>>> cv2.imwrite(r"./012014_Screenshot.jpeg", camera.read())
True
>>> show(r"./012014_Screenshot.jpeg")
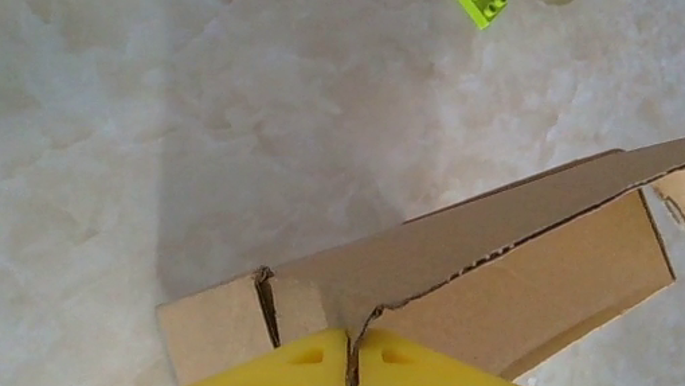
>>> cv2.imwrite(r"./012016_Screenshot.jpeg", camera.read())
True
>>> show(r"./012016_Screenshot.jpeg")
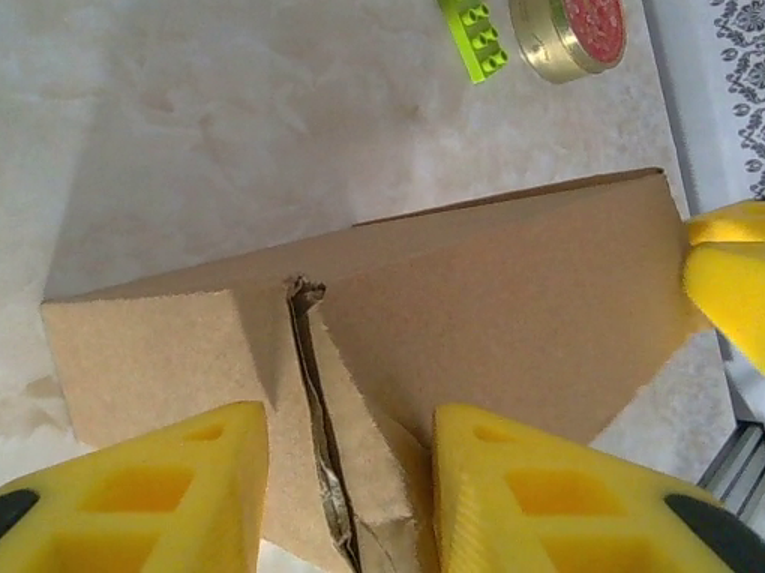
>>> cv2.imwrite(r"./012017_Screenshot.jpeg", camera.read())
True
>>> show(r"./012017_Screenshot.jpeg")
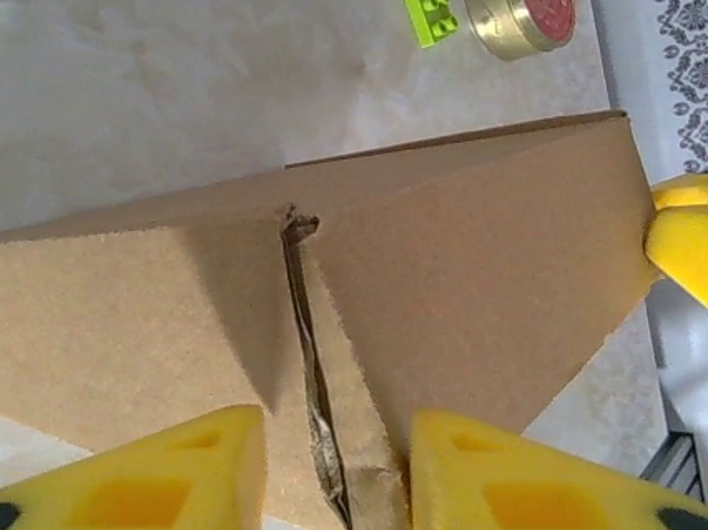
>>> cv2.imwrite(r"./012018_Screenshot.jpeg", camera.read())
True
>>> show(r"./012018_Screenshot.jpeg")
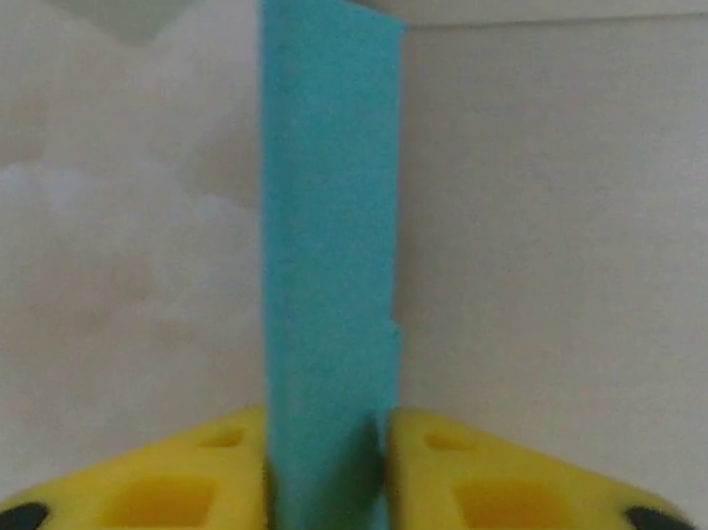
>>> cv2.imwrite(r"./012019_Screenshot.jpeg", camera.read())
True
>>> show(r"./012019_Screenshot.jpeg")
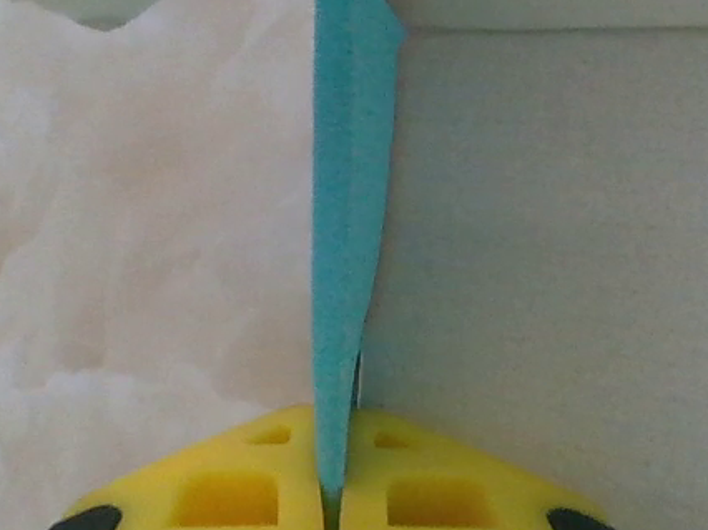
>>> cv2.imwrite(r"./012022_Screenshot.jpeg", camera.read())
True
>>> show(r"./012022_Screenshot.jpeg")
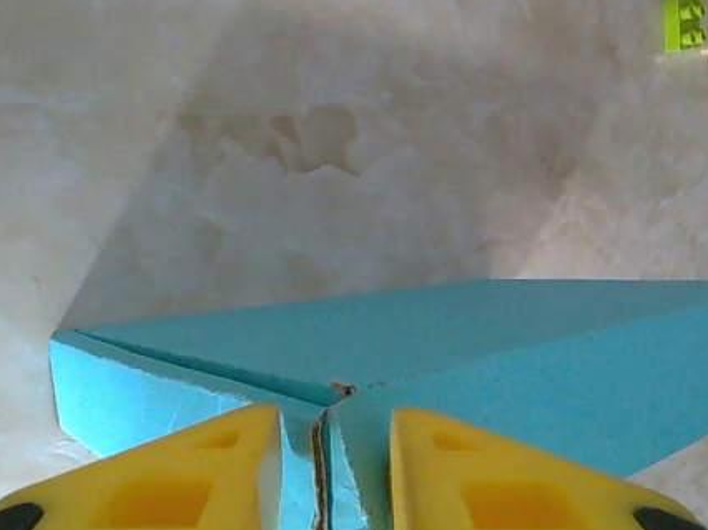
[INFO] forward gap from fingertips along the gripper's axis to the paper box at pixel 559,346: 0.039 meters
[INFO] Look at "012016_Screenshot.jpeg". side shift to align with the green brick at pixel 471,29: right 0.079 meters
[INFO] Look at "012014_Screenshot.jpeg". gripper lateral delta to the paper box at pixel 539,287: right 0.056 meters
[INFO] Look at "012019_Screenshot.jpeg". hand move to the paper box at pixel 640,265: right 0.038 meters, up 0.029 meters, forward 0.001 meters
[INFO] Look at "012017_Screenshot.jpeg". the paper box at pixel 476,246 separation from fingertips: 0.047 meters
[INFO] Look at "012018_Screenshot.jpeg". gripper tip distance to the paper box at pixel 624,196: 0.055 meters
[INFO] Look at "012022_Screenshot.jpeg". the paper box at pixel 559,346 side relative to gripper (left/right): right
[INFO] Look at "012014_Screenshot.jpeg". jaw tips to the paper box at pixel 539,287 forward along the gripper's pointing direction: 0.057 meters
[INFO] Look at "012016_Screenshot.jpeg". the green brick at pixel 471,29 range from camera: 0.375 meters
